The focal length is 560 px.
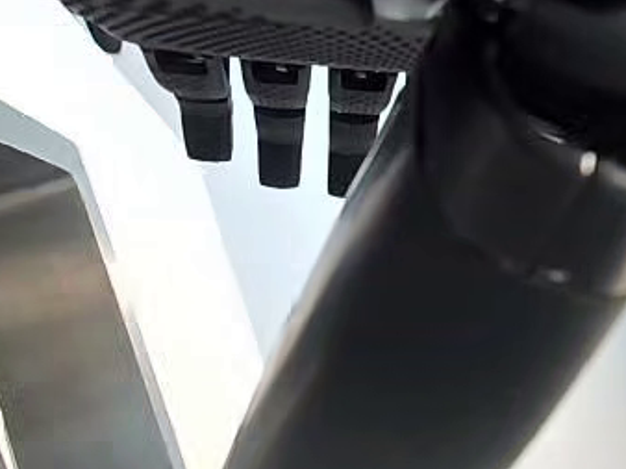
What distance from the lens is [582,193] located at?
0.054 meters

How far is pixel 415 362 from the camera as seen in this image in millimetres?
68

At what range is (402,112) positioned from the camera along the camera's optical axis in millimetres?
64

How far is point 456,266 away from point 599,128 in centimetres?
2.1

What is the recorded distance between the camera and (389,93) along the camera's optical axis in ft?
0.389

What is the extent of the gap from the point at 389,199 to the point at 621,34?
29 millimetres

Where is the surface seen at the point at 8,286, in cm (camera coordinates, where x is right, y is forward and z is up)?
(-16.4, 32.9, -2.7)

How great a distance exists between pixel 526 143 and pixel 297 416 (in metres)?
0.049

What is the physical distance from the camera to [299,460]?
83 millimetres

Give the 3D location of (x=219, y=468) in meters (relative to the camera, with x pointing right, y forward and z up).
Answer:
(-0.068, 0.445, -0.173)

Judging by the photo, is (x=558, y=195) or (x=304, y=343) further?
(x=304, y=343)

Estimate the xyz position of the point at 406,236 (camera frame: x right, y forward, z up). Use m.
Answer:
(0.010, 0.062, 0.000)

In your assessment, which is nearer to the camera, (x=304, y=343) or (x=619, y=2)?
(x=619, y=2)

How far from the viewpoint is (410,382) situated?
2.74 inches

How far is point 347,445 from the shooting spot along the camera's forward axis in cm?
7.8

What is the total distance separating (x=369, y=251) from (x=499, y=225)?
0.015 m

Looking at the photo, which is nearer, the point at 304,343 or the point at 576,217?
the point at 576,217

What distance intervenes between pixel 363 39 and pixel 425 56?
0.039 feet

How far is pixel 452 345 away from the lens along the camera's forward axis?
66mm

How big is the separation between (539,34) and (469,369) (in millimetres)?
39

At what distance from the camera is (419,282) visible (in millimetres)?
63
